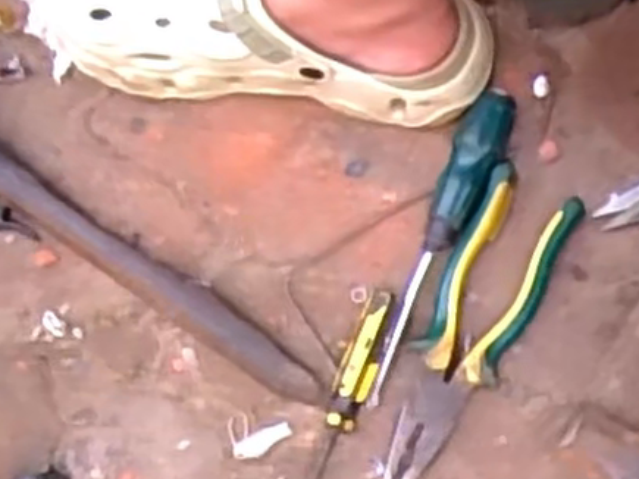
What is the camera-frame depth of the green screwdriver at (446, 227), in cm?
61.2
